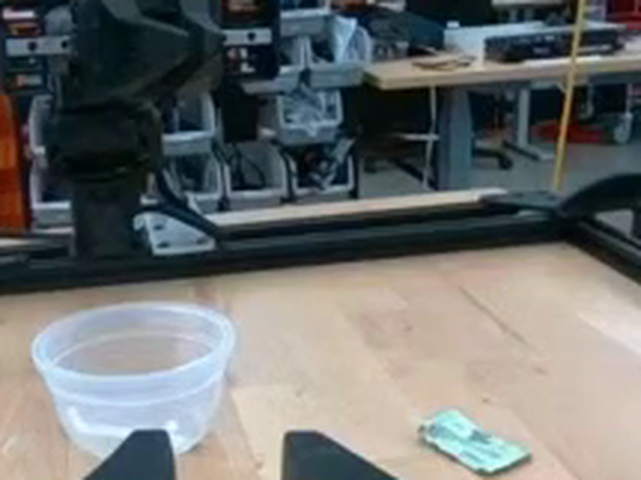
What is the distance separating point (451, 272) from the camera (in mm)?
754

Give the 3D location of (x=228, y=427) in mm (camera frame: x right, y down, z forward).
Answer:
(-51, 101, 513)

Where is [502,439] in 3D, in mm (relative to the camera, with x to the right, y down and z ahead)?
(87, 100, 498)

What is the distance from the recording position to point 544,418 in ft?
1.717

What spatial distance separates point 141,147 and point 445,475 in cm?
36.5

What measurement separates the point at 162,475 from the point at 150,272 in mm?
669

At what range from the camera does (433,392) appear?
0.555m

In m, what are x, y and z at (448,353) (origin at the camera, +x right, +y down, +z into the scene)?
(0.074, 0.070, 0.611)

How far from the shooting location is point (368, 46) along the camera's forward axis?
244.4 centimetres

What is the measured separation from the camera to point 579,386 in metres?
0.563

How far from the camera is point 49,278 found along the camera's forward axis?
729 millimetres

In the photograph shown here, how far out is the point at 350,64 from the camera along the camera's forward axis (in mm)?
2375

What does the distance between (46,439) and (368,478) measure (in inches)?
17.47

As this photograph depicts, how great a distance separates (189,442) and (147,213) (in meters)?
0.350

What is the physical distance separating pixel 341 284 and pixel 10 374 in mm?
263

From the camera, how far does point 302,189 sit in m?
2.442

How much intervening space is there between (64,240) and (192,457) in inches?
14.46

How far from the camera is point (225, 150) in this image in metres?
2.415
